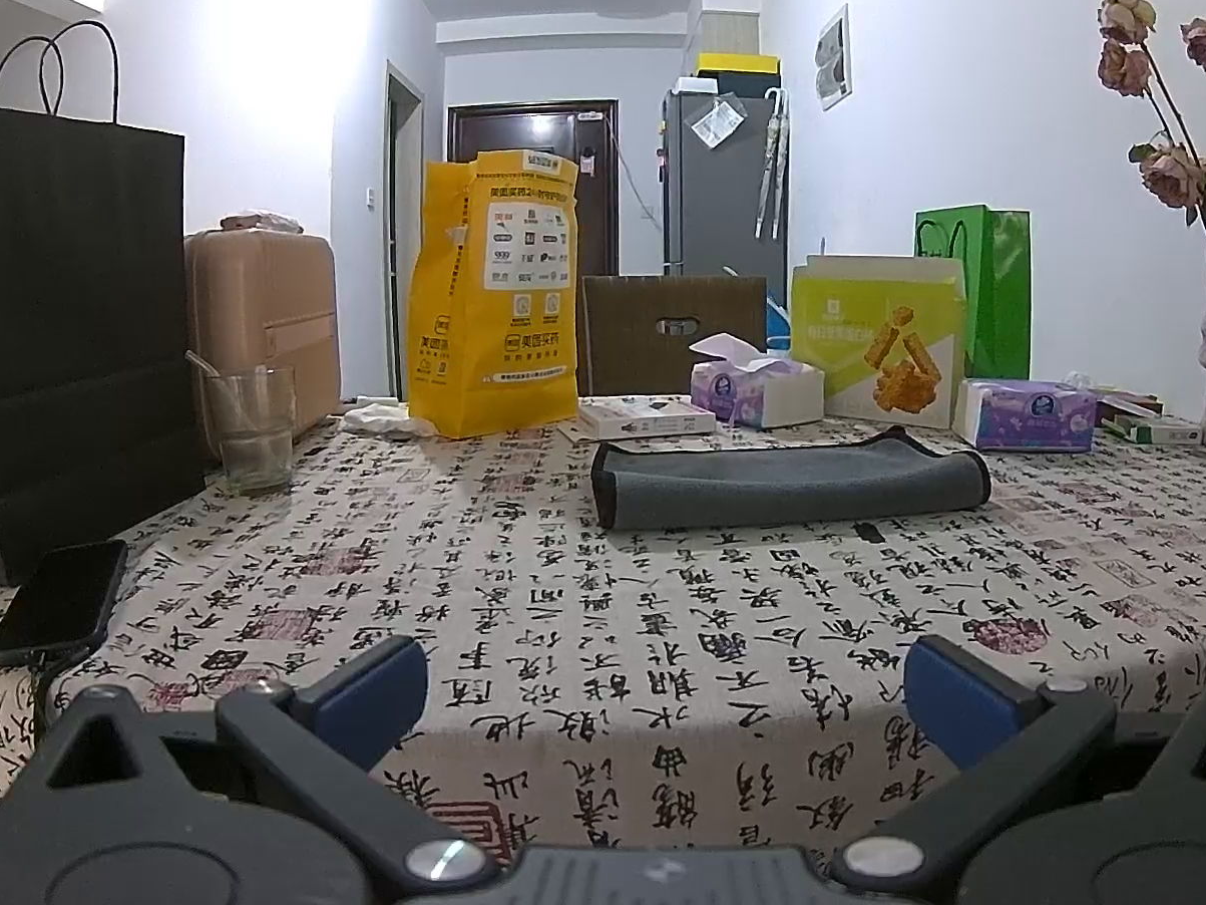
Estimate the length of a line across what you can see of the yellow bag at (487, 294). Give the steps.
Physical size ≈ 18.2 cm
Endpoints: (411, 294), (573, 294)
Apparent size = 573 - 411 = 162 px
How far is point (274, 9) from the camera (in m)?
2.45
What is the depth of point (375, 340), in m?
3.43
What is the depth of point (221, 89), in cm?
249.3
